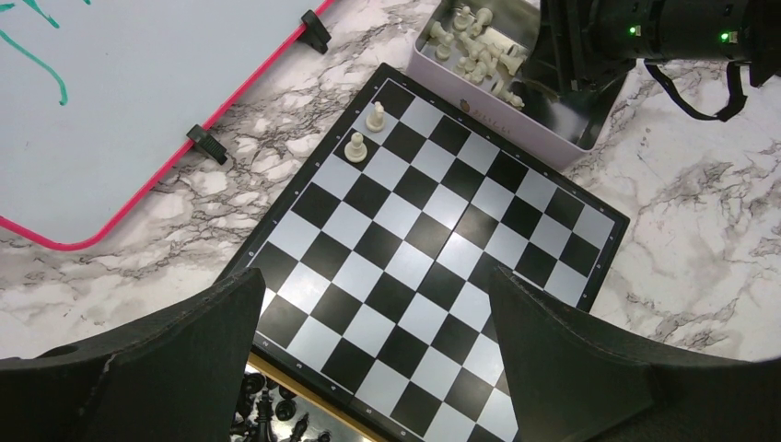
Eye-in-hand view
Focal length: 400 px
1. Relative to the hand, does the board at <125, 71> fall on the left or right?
left
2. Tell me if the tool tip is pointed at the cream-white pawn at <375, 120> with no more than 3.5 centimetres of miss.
nope
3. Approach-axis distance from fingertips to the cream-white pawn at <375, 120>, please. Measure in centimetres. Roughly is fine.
22 centimetres
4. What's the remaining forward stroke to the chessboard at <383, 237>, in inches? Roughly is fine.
5 inches
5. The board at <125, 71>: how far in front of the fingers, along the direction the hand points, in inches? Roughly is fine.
8 inches
